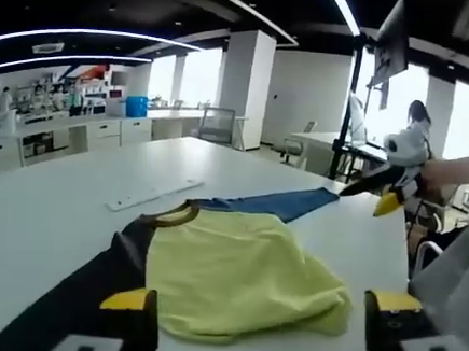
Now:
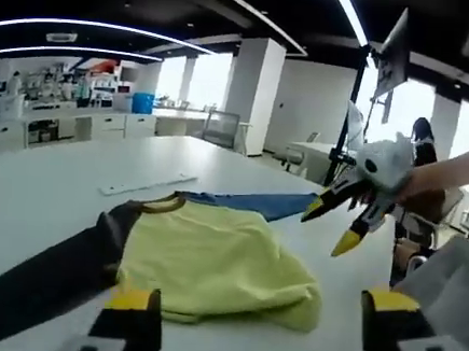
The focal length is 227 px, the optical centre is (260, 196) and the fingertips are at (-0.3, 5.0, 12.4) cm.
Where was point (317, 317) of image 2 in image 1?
[347, 321]
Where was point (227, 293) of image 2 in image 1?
[260, 307]
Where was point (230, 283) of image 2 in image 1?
[261, 296]
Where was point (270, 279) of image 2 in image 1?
[298, 286]
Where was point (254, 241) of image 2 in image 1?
[276, 246]
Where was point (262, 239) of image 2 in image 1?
[284, 243]
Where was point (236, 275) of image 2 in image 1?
[266, 285]
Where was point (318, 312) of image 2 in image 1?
[348, 316]
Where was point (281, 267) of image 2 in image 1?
[308, 272]
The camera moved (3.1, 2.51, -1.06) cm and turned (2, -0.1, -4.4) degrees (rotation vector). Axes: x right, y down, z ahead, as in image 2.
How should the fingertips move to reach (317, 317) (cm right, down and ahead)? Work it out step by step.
Match in image 1: (347, 321)
Lens distortion: too large to triangulate
Depth ≈ 25.9 cm
Right of the camera ≈ 7.5 cm
Down from the camera ≈ 15.7 cm
Offset = (right, down, depth) − fingertips = (7.5, 15.7, 25.9) − (-0.3, 5.0, 12.4) = (7.8, 10.7, 13.5) cm
Between the fingers? no
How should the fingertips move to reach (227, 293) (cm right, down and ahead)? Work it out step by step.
Match in image 1: (260, 307)
Lens distortion: too large to triangulate
Depth ≈ 25.4 cm
Right of the camera ≈ -3.9 cm
Down from the camera ≈ 11.7 cm
Offset = (right, down, depth) − fingertips = (-3.9, 11.7, 25.4) − (-0.3, 5.0, 12.4) = (-3.6, 6.7, 13.0) cm
Between the fingers? no
